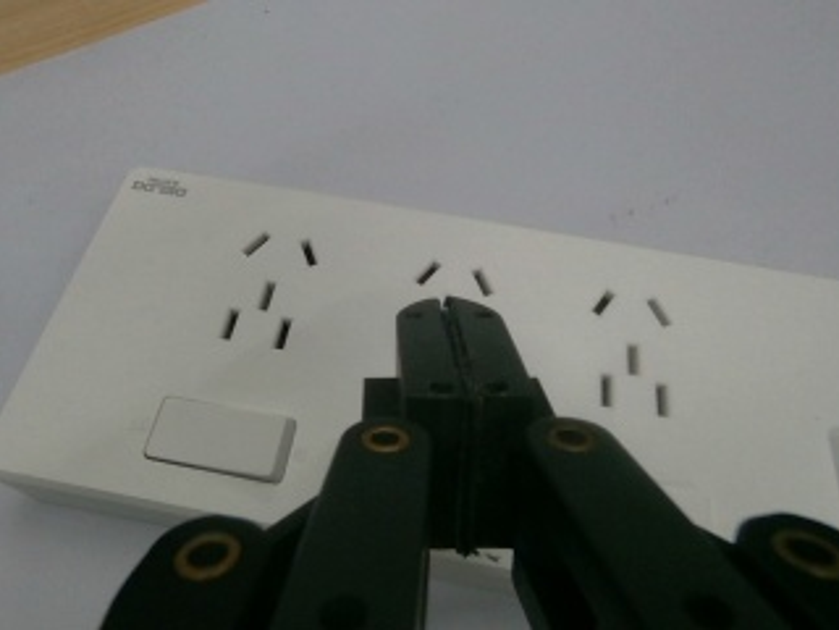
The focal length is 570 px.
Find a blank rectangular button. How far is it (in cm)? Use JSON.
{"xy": [218, 437], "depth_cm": 12.0}
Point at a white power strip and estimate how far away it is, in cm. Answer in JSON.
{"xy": [334, 384], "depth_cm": 12.7}
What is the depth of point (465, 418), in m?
0.080
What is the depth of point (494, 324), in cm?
9.8
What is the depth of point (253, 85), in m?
0.209
